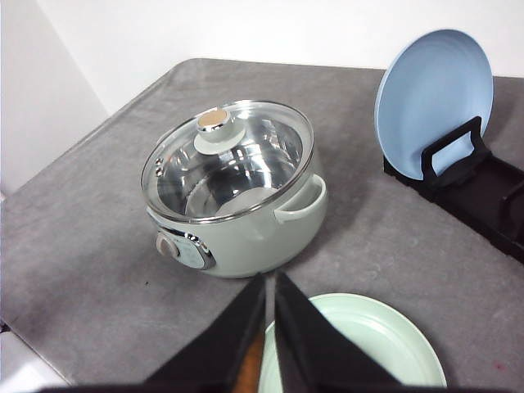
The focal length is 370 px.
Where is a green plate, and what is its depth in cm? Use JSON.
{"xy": [373, 325], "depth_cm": 42.1}
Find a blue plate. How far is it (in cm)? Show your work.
Position in the image: (437, 83)
Opposite edges: (378, 139), (487, 58)
Size in the image = sqrt((487 - 378)^2 + (139 - 58)^2) = 136 px
Actual size: about 19.3 cm
Depth = focal length * actual size / size in the image = 370 * 19.3 / 136 = 52.5 cm
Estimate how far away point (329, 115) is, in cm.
73.3
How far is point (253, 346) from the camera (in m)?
0.08
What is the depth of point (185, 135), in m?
0.55
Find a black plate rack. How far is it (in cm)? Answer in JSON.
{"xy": [479, 190], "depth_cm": 51.4}
